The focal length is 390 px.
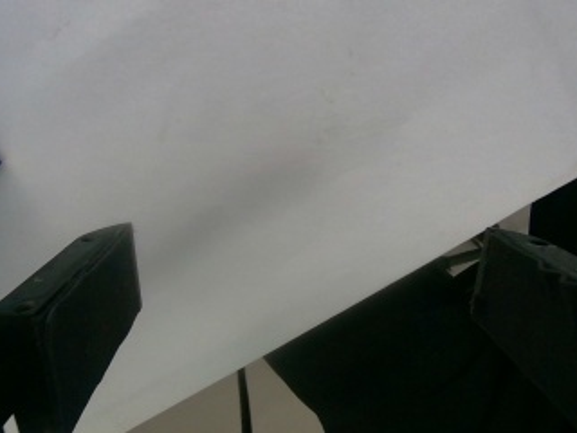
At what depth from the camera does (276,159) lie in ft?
0.555

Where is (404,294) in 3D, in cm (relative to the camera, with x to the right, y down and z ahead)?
(9.5, 6.4, 32.6)

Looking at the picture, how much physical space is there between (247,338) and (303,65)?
12.9cm

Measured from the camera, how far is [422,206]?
0.602ft

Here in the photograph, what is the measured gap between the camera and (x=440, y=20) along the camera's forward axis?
0.160 m

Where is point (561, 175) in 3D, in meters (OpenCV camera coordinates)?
(0.126, -0.019, 0.187)

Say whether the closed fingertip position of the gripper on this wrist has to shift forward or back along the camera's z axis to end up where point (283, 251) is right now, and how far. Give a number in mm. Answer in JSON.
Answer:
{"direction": "forward", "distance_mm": 68}

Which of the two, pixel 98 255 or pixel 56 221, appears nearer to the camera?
pixel 98 255

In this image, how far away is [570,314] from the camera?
6.9cm

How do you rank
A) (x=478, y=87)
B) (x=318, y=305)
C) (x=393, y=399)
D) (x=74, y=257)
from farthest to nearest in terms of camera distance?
1. (x=393, y=399)
2. (x=318, y=305)
3. (x=478, y=87)
4. (x=74, y=257)

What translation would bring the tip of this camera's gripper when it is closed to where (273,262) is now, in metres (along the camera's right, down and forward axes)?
(-0.010, 0.014, 0.069)

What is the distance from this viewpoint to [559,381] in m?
0.072

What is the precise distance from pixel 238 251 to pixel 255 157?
1.73 inches

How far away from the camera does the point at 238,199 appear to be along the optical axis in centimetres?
17.2

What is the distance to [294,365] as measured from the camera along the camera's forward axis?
12.81 inches

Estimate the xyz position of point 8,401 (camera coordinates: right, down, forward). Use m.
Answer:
(-0.046, 0.031, 0.061)

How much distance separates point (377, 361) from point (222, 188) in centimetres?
21.8

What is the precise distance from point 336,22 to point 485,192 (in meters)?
0.102

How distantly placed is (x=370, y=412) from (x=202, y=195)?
250 millimetres

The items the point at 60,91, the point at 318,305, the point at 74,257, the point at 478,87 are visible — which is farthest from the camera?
the point at 318,305

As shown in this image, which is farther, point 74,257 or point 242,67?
point 242,67

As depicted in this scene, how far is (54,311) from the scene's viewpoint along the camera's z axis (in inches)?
2.43

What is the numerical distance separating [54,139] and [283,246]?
0.108 m

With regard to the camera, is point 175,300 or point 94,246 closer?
point 94,246

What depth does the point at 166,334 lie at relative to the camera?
0.617ft

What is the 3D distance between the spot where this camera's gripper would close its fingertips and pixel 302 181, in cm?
6.4

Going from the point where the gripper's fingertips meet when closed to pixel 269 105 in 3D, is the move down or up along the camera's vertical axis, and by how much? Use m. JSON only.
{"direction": "up", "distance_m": 0.053}
